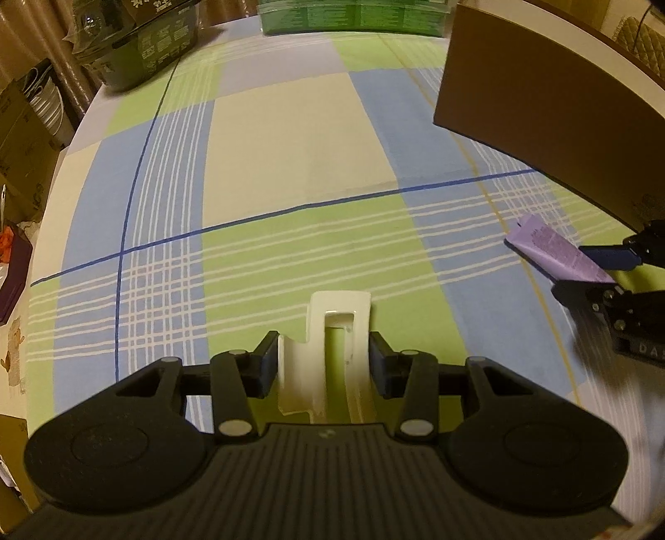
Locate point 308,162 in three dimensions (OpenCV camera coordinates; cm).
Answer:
(-1.6, -7.8, 22.5)

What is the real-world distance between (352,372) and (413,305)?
0.188 feet

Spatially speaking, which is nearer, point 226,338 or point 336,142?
point 226,338

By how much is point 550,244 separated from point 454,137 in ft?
0.403

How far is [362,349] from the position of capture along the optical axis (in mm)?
142

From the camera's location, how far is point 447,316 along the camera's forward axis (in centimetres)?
17.3

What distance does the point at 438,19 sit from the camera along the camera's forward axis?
0.312 metres

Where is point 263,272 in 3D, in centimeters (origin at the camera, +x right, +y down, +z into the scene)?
(-4.1, 0.4, 18.9)

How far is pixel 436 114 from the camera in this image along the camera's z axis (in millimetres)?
229

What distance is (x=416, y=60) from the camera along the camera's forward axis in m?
0.298

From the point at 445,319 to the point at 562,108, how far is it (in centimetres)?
18.5

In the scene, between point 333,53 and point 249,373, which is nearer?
point 249,373

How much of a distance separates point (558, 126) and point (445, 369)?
219 millimetres

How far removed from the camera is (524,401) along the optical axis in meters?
0.063

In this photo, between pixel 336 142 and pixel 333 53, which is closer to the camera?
pixel 336 142

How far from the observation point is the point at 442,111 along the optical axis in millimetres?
223

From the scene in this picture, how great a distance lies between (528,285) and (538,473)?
0.544 feet

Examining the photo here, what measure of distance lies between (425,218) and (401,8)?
333mm

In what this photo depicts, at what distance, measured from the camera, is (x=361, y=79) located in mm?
275

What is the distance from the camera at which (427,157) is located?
0.740 feet

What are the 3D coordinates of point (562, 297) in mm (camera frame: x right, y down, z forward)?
(151, 20, 160)

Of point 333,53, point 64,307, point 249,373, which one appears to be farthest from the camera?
point 333,53

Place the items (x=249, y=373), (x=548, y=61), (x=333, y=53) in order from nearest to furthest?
(x=249, y=373)
(x=548, y=61)
(x=333, y=53)
